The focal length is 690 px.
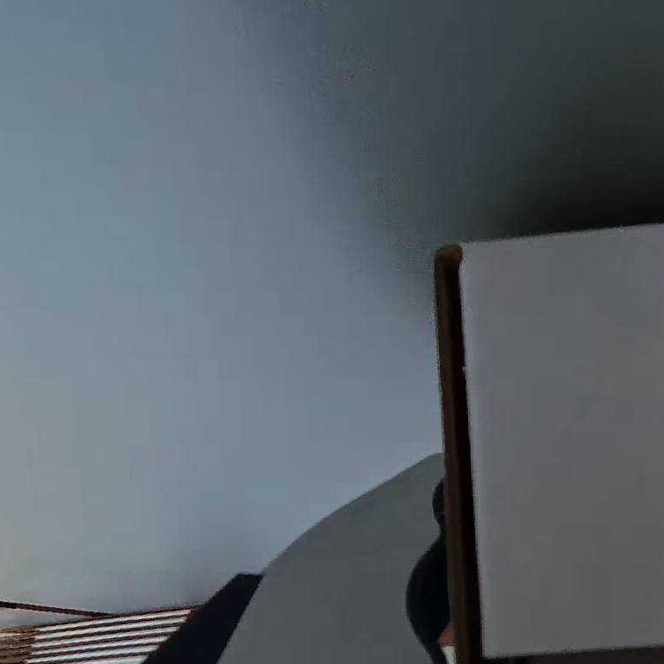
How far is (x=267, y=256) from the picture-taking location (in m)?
0.113

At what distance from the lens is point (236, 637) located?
0.268ft

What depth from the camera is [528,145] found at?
0.090 m

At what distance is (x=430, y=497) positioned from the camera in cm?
10.7

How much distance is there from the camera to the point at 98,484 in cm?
21.5
